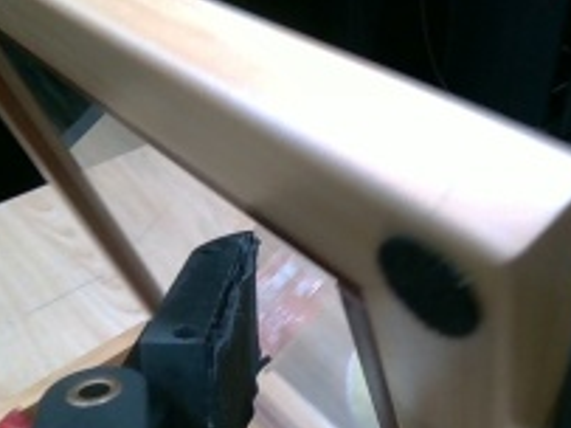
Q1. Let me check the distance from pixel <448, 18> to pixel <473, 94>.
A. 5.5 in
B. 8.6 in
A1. B

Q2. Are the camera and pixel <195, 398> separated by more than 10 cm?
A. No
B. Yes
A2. A

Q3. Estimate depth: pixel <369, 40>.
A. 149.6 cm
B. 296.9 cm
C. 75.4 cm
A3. A

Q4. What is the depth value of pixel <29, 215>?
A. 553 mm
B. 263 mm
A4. A

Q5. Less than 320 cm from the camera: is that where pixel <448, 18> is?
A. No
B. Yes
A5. B

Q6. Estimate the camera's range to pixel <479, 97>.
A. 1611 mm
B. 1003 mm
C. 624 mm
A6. A

